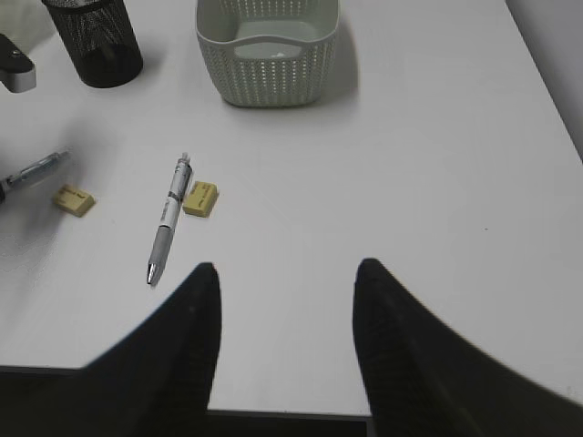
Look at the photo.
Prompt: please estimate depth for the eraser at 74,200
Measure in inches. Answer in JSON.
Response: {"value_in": 16.1}

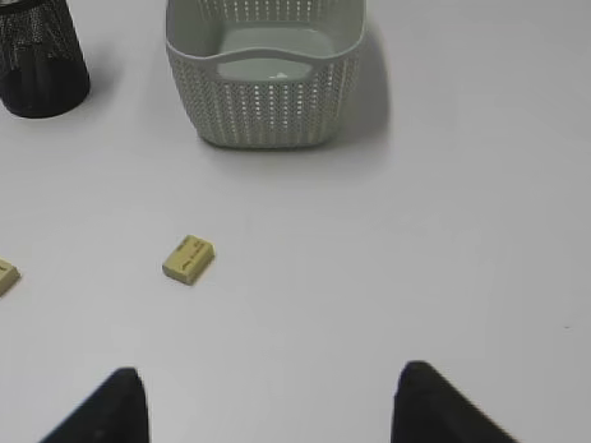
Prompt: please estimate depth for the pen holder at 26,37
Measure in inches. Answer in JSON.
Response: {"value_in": 18.9}

